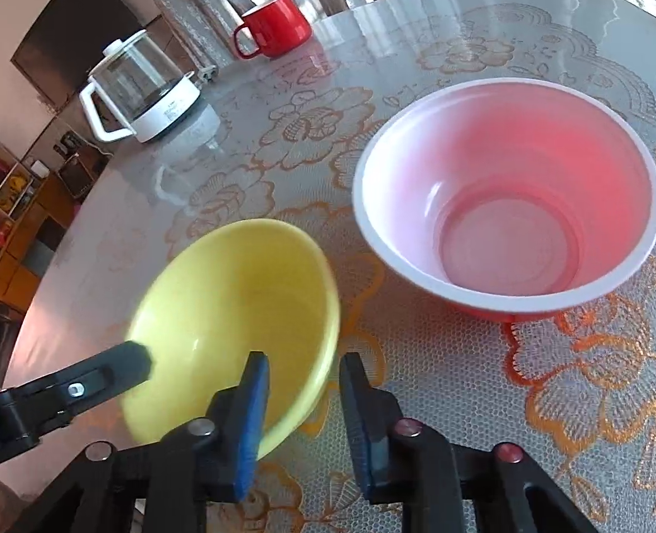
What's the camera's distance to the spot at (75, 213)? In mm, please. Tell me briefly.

The depth is 2201 millimeters.

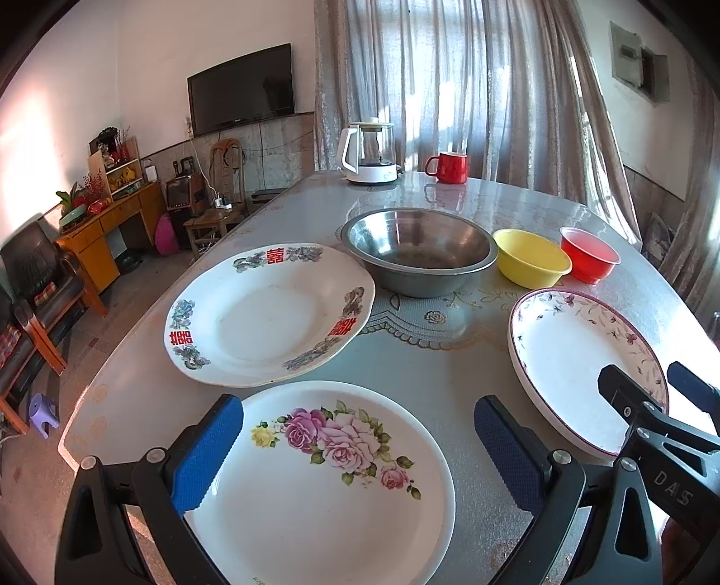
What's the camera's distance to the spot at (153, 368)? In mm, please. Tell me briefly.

The depth is 213 millimeters.

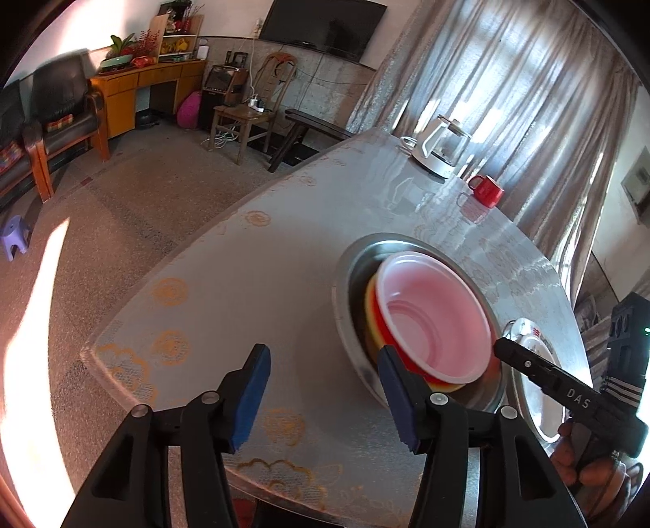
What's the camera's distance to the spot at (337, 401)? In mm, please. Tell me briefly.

The depth is 164 millimeters.

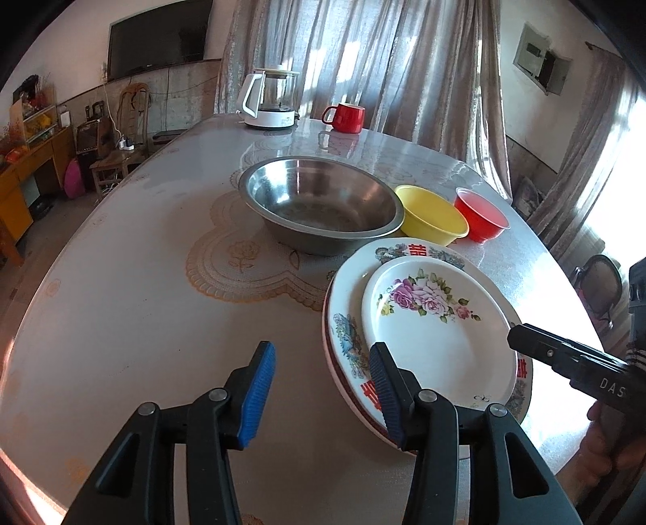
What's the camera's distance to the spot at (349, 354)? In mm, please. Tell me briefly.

The depth is 141 millimeters.

